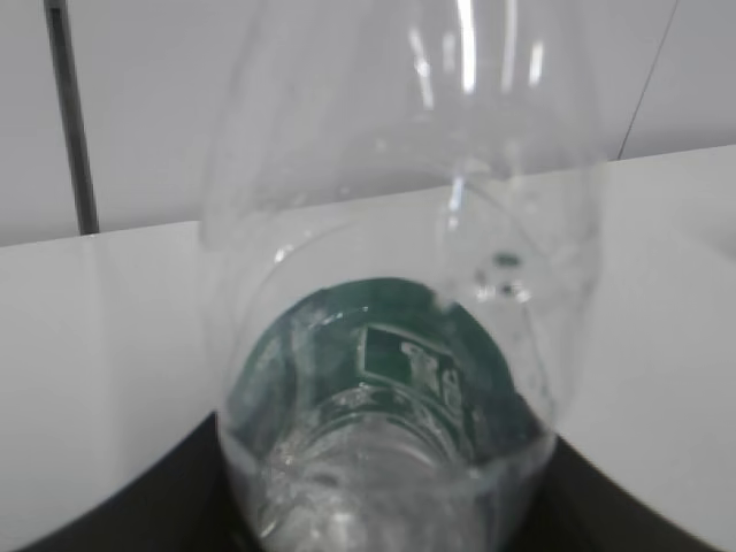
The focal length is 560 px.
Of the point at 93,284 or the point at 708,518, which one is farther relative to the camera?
the point at 93,284

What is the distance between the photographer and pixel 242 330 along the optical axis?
22.8 centimetres

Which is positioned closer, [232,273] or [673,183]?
[232,273]

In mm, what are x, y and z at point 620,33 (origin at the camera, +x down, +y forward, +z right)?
(-156, 399, 176)

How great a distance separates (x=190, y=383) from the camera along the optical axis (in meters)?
0.200

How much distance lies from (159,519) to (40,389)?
0.147 m

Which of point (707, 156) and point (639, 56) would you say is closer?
point (639, 56)

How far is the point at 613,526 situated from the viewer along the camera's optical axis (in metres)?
0.071

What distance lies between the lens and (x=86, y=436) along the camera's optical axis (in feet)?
0.580

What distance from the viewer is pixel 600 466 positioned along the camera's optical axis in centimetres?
19.0

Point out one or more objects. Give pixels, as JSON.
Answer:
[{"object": "bottle", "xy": [403, 229]}]

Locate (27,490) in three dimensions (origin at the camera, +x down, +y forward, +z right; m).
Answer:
(0.065, 0.159, -0.095)

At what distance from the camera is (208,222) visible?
29.8cm

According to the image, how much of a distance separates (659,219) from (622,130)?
12.5 cm

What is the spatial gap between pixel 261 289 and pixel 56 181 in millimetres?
106

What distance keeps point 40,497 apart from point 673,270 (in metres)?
0.307

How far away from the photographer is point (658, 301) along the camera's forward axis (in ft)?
0.929

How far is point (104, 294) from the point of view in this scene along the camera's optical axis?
0.237 meters
